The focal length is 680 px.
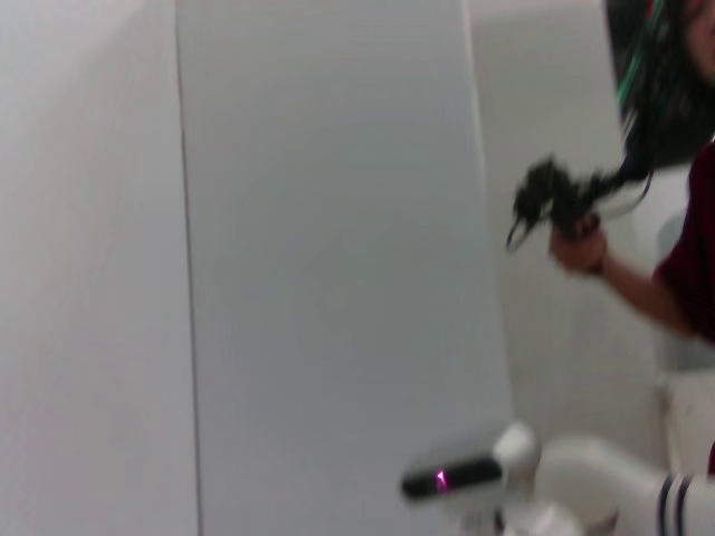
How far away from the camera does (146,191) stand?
32.28 inches

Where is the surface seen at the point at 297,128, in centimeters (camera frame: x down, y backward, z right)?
(-18.9, -90.4, -6.9)

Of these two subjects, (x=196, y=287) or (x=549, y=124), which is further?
(x=549, y=124)

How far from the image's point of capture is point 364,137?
0.885 m

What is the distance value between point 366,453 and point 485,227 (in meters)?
0.307

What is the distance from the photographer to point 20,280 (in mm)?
595

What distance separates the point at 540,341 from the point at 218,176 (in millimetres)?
1125

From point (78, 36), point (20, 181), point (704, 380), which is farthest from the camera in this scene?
point (704, 380)

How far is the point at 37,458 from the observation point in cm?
57.9

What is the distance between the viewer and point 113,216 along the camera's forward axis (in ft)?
2.449

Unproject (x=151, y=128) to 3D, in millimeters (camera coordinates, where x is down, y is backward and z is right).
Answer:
(-178, -857, -249)

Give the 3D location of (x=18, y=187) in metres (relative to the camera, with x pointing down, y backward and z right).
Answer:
(-0.075, -0.613, -0.295)

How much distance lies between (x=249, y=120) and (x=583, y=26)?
134.0 centimetres

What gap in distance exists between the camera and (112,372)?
698mm

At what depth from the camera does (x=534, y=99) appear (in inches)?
74.13

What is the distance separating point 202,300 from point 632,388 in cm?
124.7

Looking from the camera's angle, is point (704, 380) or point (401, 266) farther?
point (704, 380)

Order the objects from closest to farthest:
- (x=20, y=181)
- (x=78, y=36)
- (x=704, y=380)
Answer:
(x=20, y=181)
(x=78, y=36)
(x=704, y=380)

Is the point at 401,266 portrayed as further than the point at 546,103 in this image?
No

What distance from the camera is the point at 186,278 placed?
2.862ft

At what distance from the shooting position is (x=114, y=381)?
2.294ft

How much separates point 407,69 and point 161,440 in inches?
21.73

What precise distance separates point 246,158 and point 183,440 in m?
0.370
